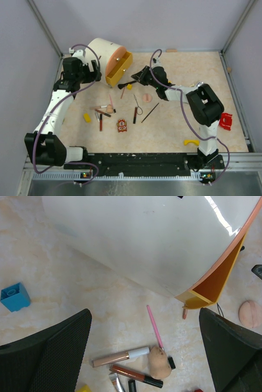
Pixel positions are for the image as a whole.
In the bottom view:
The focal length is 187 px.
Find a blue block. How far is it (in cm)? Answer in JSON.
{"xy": [15, 297], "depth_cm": 29.5}
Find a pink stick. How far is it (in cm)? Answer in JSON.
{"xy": [155, 328], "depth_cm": 36.4}
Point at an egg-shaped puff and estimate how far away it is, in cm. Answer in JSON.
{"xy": [159, 362], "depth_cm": 32.8}
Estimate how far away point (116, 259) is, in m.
0.20
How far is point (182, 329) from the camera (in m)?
0.38
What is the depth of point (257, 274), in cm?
27.6
